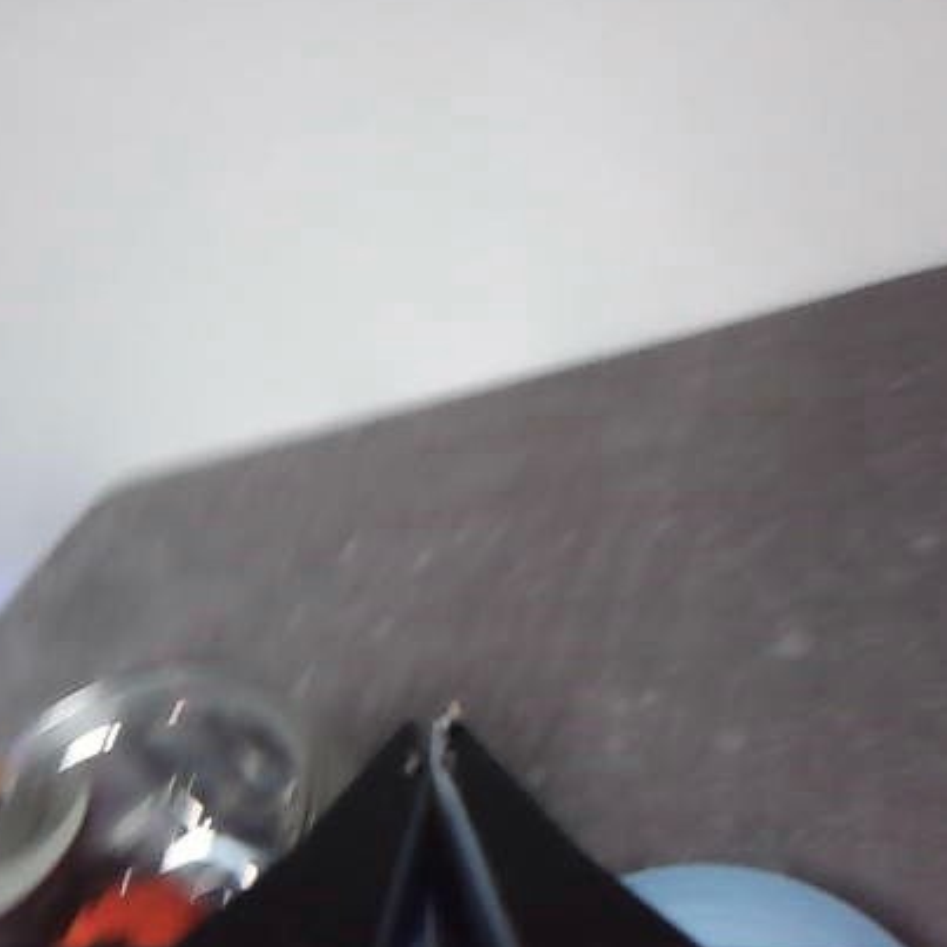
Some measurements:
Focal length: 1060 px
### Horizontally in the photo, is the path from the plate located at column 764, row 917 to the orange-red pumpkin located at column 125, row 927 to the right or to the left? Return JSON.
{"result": "left"}

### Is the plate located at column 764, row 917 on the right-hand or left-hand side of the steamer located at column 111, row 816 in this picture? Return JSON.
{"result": "right"}

